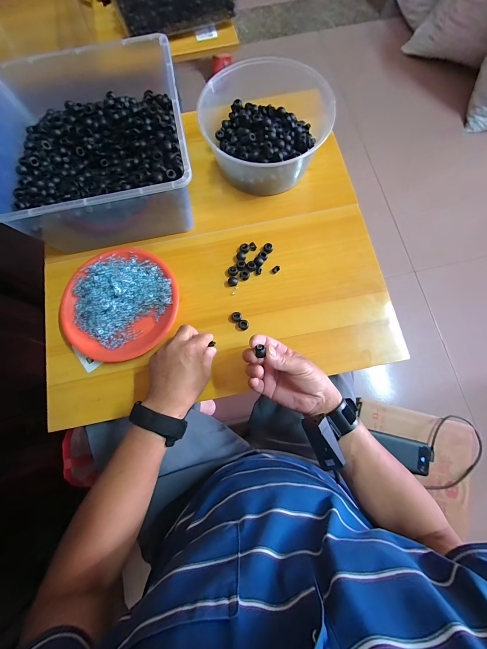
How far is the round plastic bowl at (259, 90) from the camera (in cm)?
50.1
